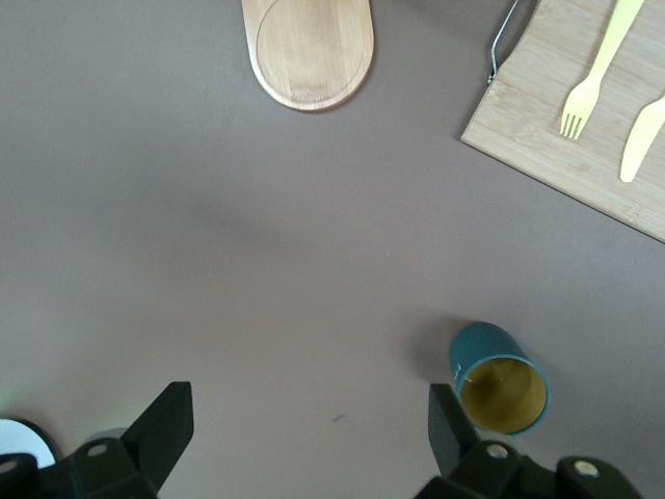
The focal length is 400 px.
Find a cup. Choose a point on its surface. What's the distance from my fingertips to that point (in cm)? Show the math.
Where the fingertips would meet: pixel (310, 406), depth ≈ 16.4 cm
Cup: pixel (502, 389), depth ≈ 43.4 cm
Ahead = object depth - fingertip depth = 43.4 - 16.4 = 27.0 cm
Right of the fingertips ≈ 19.1 cm
Down from the fingertips ≈ 8.4 cm
Distance = √(ahead² + right² + down²) = √(27.0² + 19.1² + 8.4²) = 34.1 cm
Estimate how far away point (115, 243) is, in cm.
51.8
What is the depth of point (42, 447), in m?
0.57
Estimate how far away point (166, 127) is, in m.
0.48
